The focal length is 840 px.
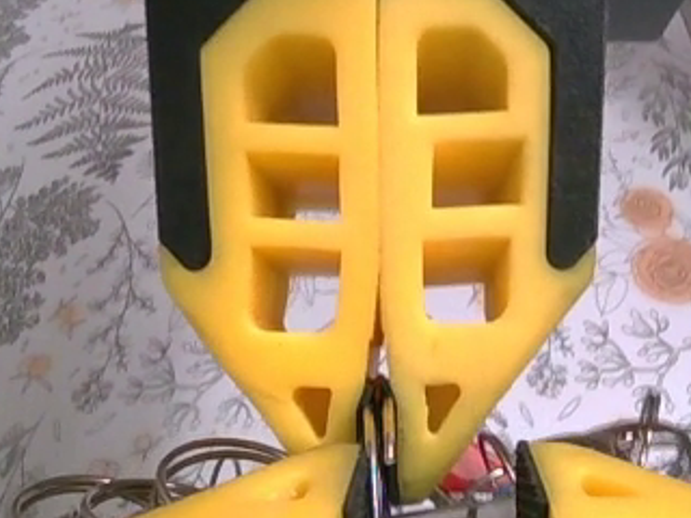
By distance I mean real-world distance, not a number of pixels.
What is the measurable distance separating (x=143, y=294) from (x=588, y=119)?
35.9 centimetres

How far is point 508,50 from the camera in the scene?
93 millimetres

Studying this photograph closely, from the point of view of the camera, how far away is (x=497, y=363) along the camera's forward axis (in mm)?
100

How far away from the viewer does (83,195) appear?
481 mm

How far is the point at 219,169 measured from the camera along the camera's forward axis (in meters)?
0.10

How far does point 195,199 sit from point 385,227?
2.2 cm

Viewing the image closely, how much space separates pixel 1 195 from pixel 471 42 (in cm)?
44.4

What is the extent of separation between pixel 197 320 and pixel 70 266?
0.37 m

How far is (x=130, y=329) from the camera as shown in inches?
16.39

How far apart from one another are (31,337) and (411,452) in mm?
354

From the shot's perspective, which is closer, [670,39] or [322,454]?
[322,454]

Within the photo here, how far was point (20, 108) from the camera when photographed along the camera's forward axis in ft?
1.77

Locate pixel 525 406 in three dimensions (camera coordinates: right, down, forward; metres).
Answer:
(0.077, 0.063, 0.360)

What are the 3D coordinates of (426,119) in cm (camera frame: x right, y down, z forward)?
(0.9, -1.6, 9.5)

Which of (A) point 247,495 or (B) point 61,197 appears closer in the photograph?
(A) point 247,495

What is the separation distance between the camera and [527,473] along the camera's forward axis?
0.09 m

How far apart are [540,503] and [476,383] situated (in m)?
0.02

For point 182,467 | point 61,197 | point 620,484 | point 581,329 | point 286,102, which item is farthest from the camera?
point 61,197

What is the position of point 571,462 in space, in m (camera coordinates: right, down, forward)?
(0.022, 0.020, 0.083)

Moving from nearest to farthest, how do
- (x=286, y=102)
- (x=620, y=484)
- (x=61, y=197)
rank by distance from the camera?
(x=620, y=484) < (x=286, y=102) < (x=61, y=197)

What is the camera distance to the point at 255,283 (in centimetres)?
10.3

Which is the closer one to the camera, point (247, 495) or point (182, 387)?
point (247, 495)

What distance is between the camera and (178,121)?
0.10m
